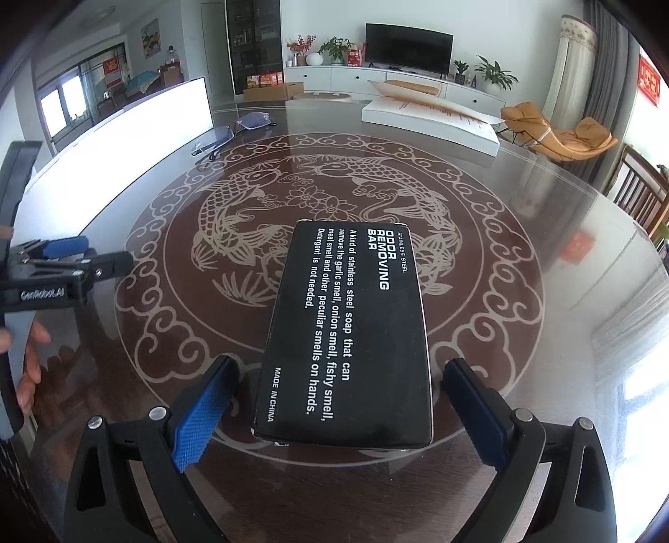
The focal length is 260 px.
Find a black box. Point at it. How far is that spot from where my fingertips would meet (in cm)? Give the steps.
Where the fingertips would meet: at (340, 358), depth ≈ 12.9 cm
Black box: at (345, 376), depth ≈ 8.2 cm
Ahead = object depth − fingertip depth = 8.2 − 12.9 = -4.7 cm
Right of the fingertips ≈ 0.1 cm
Down from the fingertips ≈ -0.7 cm
Distance = √(ahead² + right² + down²) = √((-4.7)² + 0.1² + (-0.7)²) = 4.8 cm
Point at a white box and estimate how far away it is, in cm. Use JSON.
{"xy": [447, 125], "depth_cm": 28.7}
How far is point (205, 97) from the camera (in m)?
0.297
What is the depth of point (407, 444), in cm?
6.8
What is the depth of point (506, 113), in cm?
126.1
